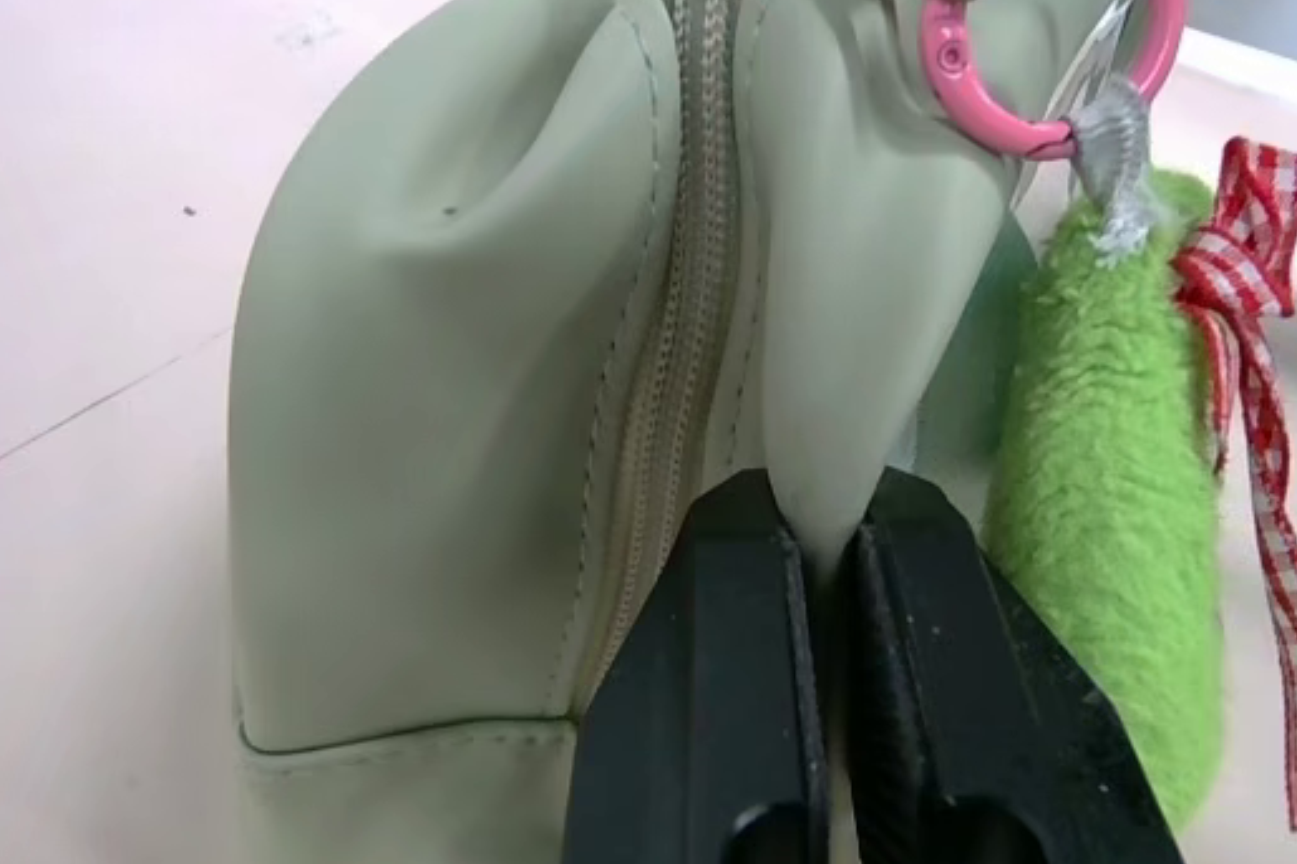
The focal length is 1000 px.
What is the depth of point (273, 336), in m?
0.096
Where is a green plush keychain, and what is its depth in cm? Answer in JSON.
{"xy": [1159, 278], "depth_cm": 9.6}
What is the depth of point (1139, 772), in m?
0.063
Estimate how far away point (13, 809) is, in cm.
16.9
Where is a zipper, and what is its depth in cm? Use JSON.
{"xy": [656, 482], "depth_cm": 10.6}
